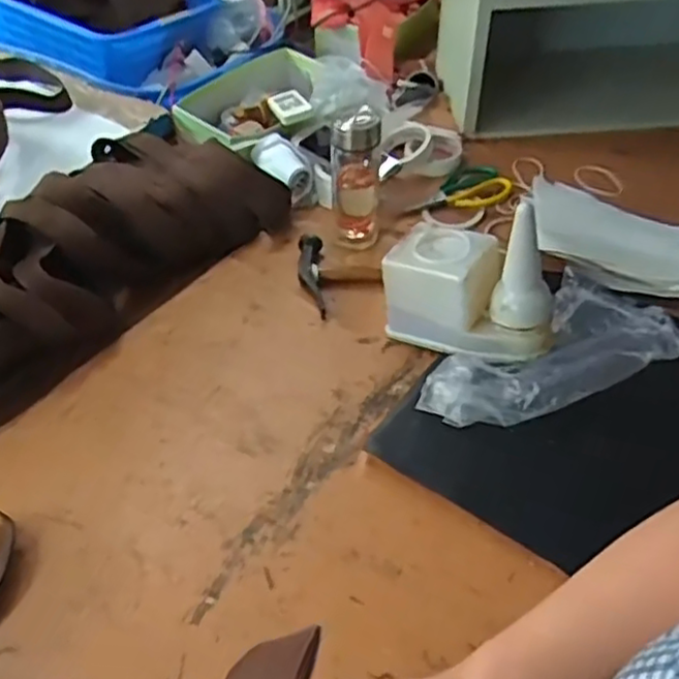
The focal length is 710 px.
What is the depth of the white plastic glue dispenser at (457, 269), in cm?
87.9
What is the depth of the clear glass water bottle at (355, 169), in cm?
100.9
